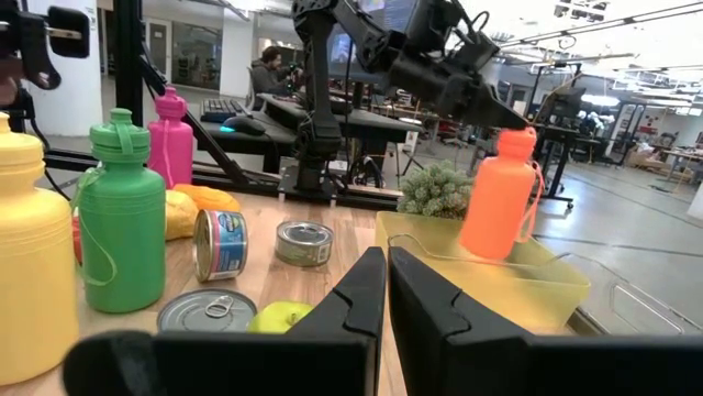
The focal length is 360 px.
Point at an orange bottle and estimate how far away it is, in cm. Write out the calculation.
Location: (500, 193)
Endpoints: (474, 184), (529, 198)
Apparent size = √((529 − 474)² + (198 − 184)²) = 57 px
Actual size ≈ 7.5 cm
Distance = focal length × actual size / apparent size = 360 × 7.5 / 57 = 47.4 cm
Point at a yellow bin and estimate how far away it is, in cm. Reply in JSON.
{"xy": [495, 279], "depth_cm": 42.2}
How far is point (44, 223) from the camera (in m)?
0.249
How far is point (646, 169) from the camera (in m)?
5.537
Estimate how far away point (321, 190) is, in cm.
76.8
